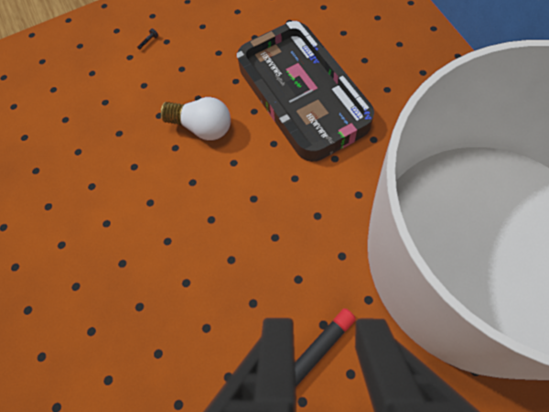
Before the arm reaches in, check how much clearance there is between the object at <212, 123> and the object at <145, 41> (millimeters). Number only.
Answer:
64
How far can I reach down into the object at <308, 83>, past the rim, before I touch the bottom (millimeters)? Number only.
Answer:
8
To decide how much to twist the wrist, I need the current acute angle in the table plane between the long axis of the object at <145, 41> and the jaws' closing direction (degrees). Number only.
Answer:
55
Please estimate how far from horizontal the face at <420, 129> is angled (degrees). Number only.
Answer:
88
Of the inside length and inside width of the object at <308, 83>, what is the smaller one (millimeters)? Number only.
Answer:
44
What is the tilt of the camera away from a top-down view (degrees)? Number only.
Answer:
24
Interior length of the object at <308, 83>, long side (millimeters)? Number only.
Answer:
88
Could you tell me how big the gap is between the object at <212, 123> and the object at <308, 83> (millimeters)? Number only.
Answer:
25
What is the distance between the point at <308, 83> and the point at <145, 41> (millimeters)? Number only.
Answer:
126
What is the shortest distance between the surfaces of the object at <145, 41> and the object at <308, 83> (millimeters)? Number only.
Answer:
67
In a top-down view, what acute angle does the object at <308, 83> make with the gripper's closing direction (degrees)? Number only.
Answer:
59
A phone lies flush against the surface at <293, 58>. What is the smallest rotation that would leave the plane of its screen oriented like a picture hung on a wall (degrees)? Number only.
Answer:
90
